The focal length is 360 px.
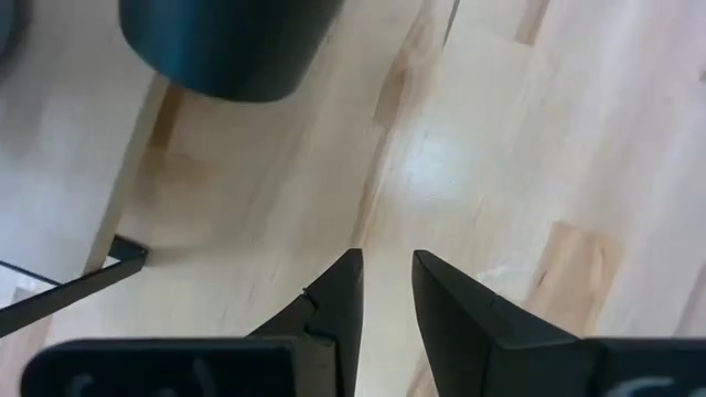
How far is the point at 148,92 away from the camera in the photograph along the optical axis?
0.14 m

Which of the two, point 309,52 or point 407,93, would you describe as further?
point 407,93

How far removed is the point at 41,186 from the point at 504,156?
209mm

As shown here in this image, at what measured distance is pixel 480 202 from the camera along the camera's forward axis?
19.1 centimetres

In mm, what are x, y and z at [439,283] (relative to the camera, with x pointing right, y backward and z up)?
(19, -80, -18)

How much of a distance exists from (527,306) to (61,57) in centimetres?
24.4

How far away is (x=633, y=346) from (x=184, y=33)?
11.0cm

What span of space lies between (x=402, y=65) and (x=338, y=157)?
0.06 metres

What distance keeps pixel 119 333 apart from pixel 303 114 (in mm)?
157

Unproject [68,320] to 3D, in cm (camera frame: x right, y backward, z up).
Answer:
(-15.7, -19.3, -6.5)

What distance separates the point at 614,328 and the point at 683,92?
0.13 metres

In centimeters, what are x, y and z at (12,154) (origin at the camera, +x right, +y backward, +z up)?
(-13.4, -13.8, 1.8)

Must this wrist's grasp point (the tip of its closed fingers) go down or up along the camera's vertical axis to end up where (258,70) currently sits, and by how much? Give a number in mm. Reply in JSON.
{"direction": "up", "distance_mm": 58}

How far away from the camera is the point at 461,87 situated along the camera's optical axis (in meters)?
0.18

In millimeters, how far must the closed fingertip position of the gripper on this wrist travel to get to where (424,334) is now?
25

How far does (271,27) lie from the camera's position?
9.6cm

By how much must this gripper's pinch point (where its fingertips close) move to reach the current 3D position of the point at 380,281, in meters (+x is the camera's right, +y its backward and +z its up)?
(0.003, -0.085, -0.024)

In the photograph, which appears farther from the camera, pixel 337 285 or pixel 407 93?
pixel 407 93

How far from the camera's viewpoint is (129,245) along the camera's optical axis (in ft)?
0.62

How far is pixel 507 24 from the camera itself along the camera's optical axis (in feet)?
0.60

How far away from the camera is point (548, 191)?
19.1 centimetres

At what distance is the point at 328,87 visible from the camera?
0.18 m

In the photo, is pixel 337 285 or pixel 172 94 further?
pixel 172 94

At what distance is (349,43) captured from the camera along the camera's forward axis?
0.596 ft

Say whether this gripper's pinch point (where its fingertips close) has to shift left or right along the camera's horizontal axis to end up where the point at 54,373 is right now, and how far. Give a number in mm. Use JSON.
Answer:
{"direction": "left", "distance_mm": 40}

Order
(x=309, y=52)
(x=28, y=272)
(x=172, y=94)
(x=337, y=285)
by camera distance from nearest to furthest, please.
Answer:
1. (x=337, y=285)
2. (x=309, y=52)
3. (x=28, y=272)
4. (x=172, y=94)

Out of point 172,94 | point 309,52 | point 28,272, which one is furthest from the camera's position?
point 172,94
